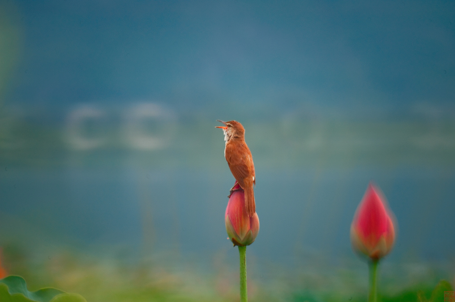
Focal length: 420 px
- breadth of the brown bird at (240,161): 4.7 cm.
- distance from camera to the brown bird at (240,161): 77.8 cm.
